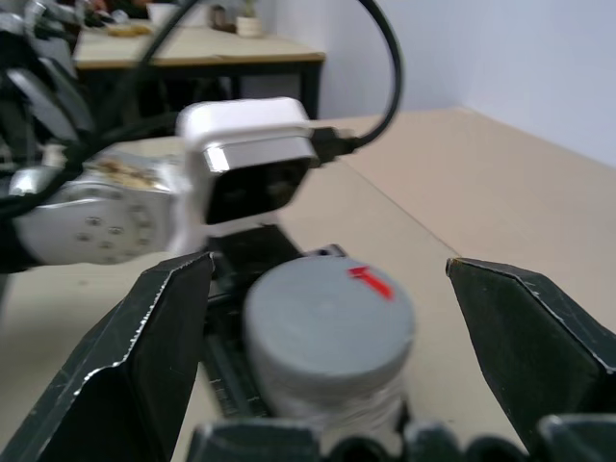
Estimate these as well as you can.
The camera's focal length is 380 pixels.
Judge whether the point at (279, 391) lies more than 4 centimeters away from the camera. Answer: yes
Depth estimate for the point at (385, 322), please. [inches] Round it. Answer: 4
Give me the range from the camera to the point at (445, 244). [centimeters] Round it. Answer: 38
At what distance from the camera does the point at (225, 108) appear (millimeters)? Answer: 134
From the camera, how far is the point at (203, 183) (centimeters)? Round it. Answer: 14
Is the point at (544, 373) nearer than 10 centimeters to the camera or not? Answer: yes
